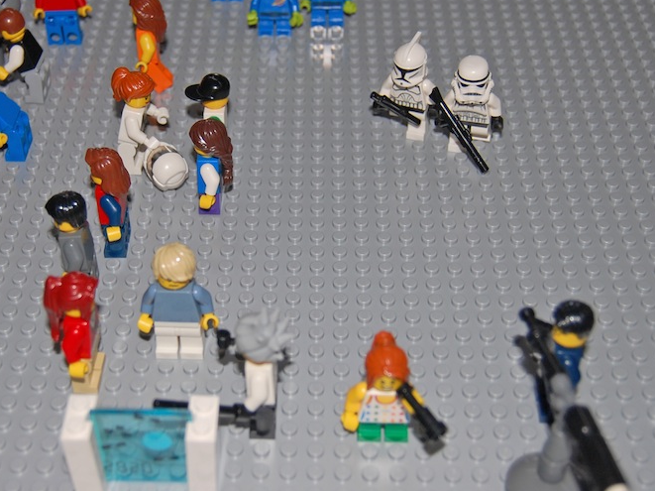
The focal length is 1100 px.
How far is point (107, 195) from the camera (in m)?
0.379
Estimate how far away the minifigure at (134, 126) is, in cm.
42.4
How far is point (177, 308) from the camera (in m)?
0.342
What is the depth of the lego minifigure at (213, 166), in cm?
41.0
